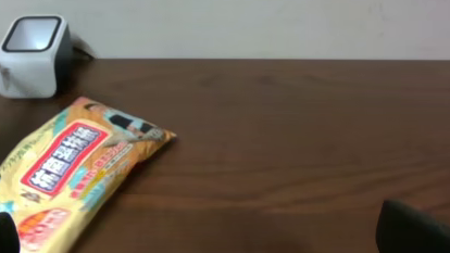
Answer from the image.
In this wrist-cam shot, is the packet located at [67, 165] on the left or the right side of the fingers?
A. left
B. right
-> A
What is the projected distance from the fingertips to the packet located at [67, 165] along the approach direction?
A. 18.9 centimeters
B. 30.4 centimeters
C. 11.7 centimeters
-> A
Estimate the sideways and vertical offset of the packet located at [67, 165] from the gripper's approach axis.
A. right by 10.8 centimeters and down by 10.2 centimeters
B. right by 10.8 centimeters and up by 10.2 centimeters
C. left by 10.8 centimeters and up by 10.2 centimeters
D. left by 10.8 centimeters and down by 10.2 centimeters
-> D
